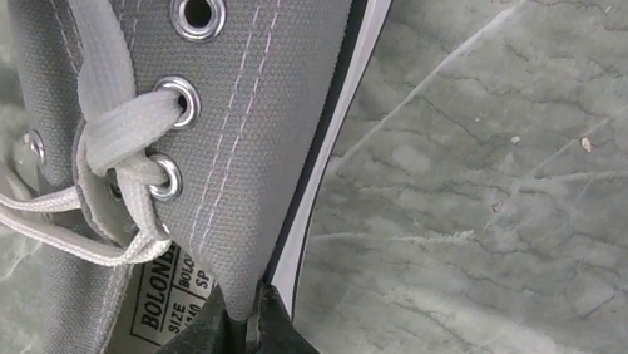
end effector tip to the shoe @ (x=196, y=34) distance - 7.7 cm
